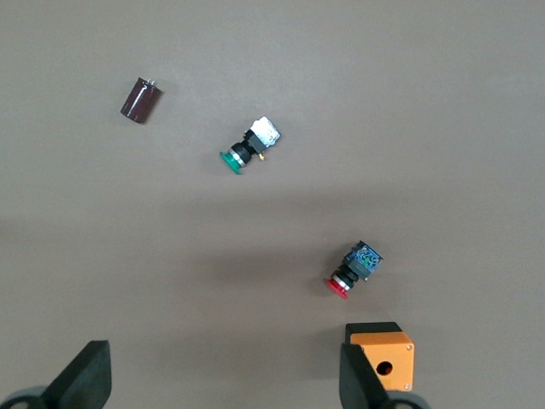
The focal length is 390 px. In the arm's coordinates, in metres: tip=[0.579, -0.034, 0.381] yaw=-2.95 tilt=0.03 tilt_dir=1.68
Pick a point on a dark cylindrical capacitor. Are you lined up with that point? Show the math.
Dark cylindrical capacitor: pixel (141, 101)
Where the gripper would land: (244, 210)
Offset right in the picture ≈ -0.128 m
Offset up in the picture ≈ 0.146 m
Picture right, in the arm's axes = (cos(yaw), sin(yaw)) = (cos(-2.95), sin(-2.95)) = (-0.982, -0.190)
Picture up, in the arm's axes = (-sin(yaw), cos(yaw)) = (0.190, -0.982)
Move = offset right * picture right + offset up * picture up = -0.128 * (-0.982, -0.190) + 0.146 * (0.190, -0.982) = (0.153, -0.119) m
Target = tip + move = (0.579, -0.034) + (0.153, -0.119) = (0.732, -0.153) m
Distance to move = sqrt(0.153^2 + (-0.119)^2) = 0.194 m
Lined up (within 0.02 m)? 0.194 >= 0.02, so no
